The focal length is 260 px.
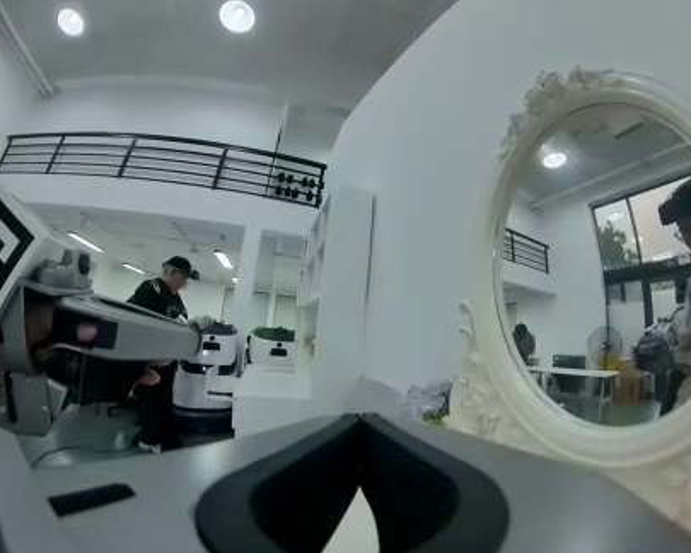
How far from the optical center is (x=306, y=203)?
137.16 inches

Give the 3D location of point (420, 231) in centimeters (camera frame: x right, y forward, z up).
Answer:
(27.1, 90.8, 16.6)

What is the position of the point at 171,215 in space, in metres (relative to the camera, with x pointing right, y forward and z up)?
(-2.249, 2.982, 0.798)

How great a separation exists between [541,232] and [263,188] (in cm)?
356.9

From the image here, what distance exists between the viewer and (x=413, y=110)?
1116mm

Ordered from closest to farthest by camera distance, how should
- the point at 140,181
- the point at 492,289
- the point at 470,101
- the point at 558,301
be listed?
the point at 558,301, the point at 492,289, the point at 470,101, the point at 140,181

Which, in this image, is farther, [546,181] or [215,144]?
[215,144]

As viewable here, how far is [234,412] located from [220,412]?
2.264 ft

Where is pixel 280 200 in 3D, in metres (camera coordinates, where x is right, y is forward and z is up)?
(-0.880, 3.404, 1.032)

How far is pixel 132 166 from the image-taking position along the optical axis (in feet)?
9.48

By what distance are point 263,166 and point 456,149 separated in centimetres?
336.4

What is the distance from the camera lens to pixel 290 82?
361.6cm

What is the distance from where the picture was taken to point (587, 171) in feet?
1.15

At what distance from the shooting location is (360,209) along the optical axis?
1.42 metres

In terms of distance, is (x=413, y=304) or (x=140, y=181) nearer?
(x=413, y=304)

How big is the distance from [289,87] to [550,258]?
15.244 feet

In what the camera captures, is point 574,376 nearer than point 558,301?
Yes

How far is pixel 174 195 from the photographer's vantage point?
3031 millimetres

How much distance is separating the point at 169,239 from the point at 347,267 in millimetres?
3866

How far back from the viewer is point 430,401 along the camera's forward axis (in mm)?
583

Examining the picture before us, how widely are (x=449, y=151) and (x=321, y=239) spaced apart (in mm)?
855

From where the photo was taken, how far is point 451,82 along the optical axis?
805mm

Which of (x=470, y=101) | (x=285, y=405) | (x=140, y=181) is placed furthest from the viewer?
(x=140, y=181)
